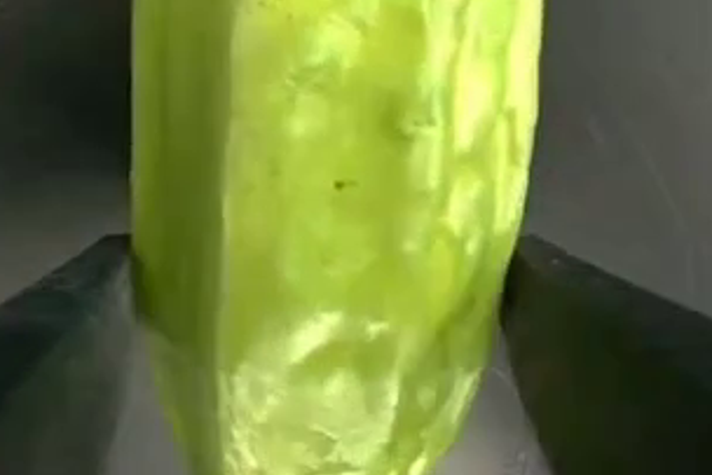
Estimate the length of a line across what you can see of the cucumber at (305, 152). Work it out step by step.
Physical size ≈ 5.4 cm
Edges: (132, 152), (532, 152)
Size in the image = 532 − 132 = 400 px
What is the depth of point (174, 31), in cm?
9.1
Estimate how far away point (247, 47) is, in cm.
8.6
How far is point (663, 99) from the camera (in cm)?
14.0
